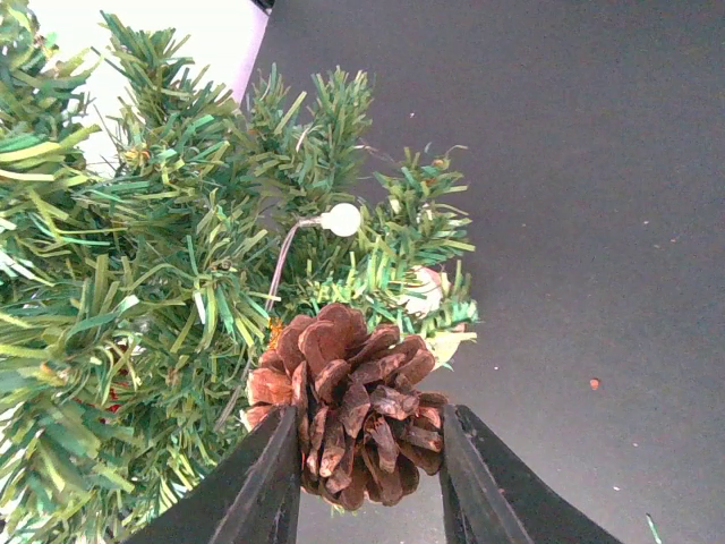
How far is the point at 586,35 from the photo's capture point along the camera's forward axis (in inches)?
14.18

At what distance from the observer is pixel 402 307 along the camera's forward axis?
17.7cm

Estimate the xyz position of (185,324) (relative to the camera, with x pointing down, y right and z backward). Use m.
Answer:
(0.015, -0.051, -0.130)

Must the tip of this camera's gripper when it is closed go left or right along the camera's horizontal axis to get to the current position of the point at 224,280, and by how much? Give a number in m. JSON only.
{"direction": "left", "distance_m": 0.042}

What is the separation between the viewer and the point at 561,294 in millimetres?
336

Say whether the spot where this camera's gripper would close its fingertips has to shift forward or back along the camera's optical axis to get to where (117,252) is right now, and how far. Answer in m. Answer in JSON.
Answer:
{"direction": "forward", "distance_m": 0.024}

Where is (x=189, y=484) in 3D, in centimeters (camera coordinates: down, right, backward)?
(7.6, -6.0, -15.7)

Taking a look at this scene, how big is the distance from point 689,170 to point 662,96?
0.200 ft

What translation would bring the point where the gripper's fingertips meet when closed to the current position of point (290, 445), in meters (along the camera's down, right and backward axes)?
(-0.001, -0.015, 0.013)

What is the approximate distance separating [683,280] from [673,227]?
1.49 inches

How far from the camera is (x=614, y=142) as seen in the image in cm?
33.4

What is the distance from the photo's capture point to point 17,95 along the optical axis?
10.3cm

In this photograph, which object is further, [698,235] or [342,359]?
[698,235]

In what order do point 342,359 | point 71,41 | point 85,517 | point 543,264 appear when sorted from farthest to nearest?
1. point 71,41
2. point 543,264
3. point 85,517
4. point 342,359

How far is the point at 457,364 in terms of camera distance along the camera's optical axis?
14.63 inches

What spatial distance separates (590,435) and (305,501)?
26.9 centimetres

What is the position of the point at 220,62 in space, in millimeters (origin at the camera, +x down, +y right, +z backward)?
(-303, -198, -634)

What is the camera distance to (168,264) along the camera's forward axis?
11.8 cm

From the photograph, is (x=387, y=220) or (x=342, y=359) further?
(x=387, y=220)

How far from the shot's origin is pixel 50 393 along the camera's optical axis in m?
0.112

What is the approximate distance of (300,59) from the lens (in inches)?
21.63

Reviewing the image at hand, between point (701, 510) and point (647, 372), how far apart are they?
0.085 meters

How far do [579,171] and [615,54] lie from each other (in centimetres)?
9.7

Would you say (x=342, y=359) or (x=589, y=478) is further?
(x=589, y=478)

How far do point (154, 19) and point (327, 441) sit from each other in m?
0.629

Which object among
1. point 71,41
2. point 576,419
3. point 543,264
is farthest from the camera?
point 71,41

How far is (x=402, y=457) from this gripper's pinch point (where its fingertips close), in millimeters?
11
